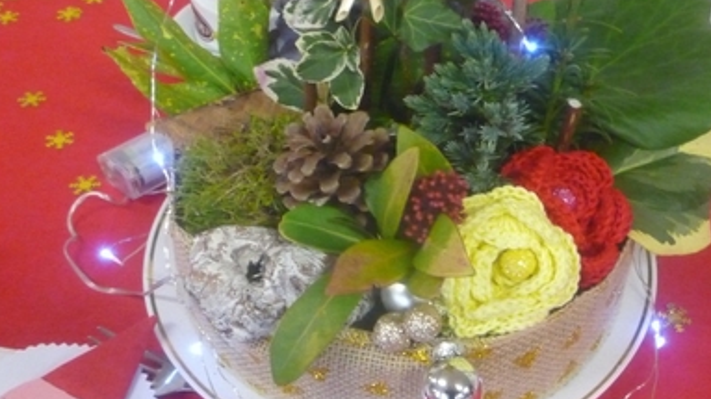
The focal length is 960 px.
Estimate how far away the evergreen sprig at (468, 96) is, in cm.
47.0
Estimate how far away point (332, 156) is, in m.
0.46
